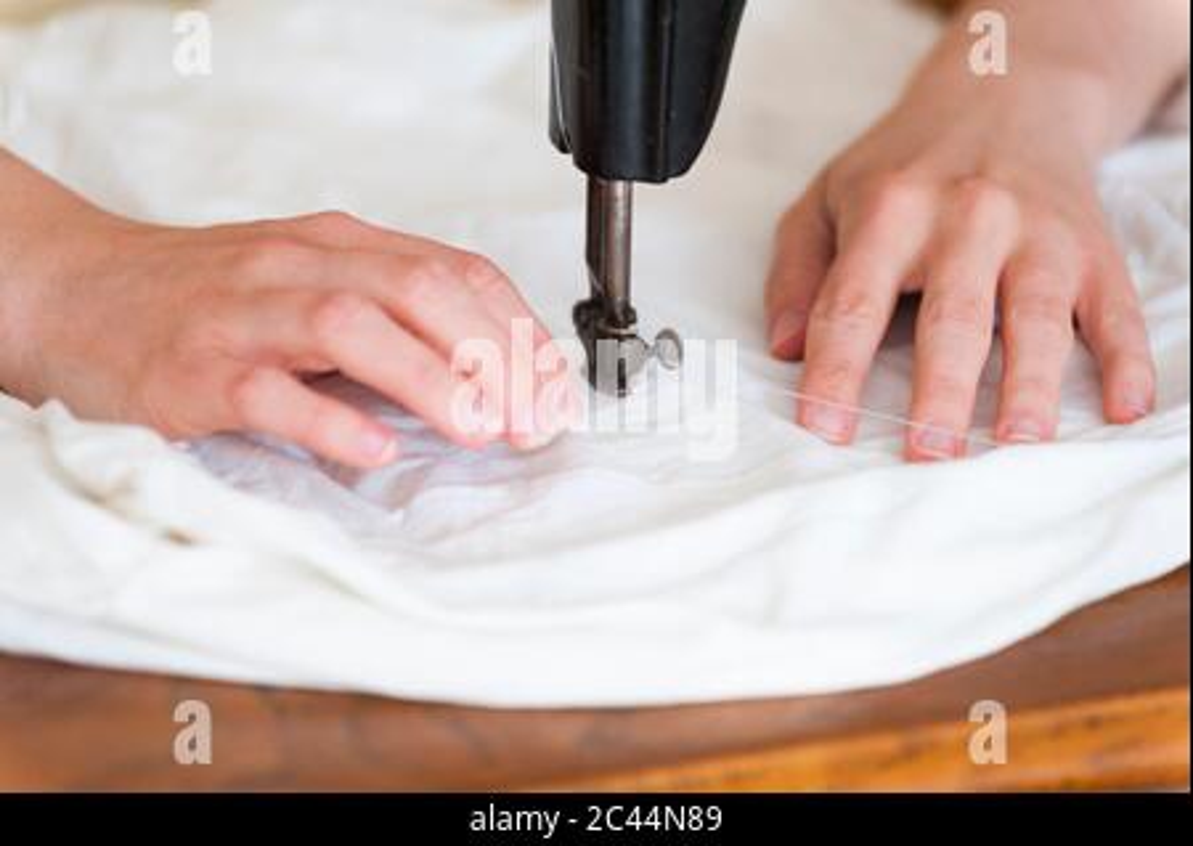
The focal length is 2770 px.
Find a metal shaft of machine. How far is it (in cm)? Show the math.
Pixel: (613, 247)
Edges: (608, 181), (619, 330)
Size in pixels = √((619 - 608)² + (330 - 181)²) = 149 px
Real size ≈ 4.2 cm
Depth = focal length · real size / size in pixels = 2770 · 4.2 / 149 = 78.1 cm
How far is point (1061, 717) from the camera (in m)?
0.704
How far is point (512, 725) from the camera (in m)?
0.703
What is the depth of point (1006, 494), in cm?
75.3
